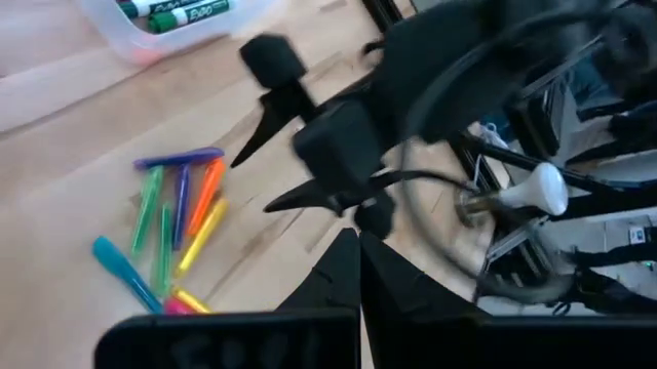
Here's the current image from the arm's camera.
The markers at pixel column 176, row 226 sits 31.9 cm from the camera.
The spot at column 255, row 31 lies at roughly 44.2 cm from the camera.
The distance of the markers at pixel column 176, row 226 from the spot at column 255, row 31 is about 27.9 cm.
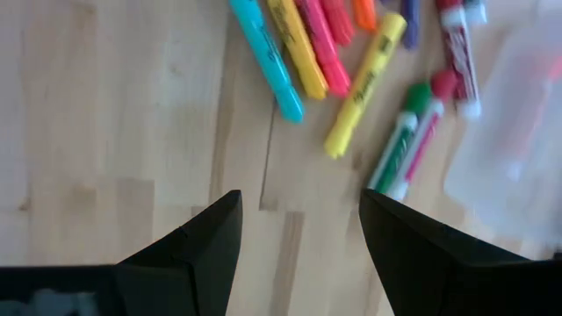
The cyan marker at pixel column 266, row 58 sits 20.5 cm from the camera.
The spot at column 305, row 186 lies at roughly 25.2 cm from the camera.
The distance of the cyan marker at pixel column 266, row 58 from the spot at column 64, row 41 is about 13.8 cm.
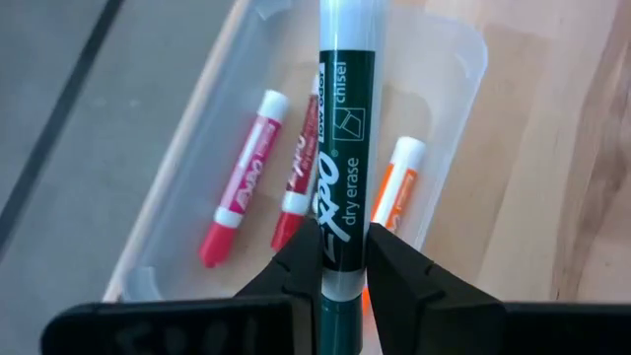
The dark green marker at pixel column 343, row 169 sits 8.6 cm from the camera.
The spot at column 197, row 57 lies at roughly 25.6 cm from the camera.
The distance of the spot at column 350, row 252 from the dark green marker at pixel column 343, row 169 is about 2.5 cm.
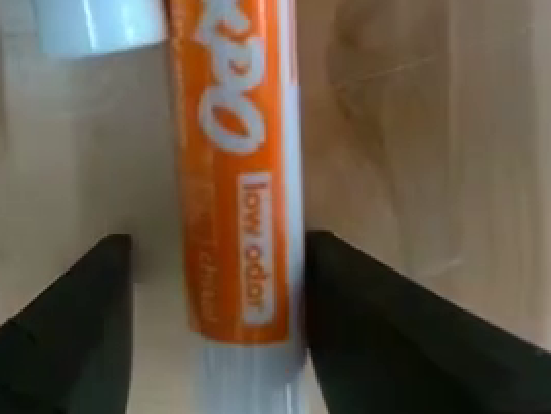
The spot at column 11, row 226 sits 10.1 cm from the camera.
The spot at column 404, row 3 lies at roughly 9.9 cm from the camera.
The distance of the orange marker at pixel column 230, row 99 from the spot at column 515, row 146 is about 4.8 cm.
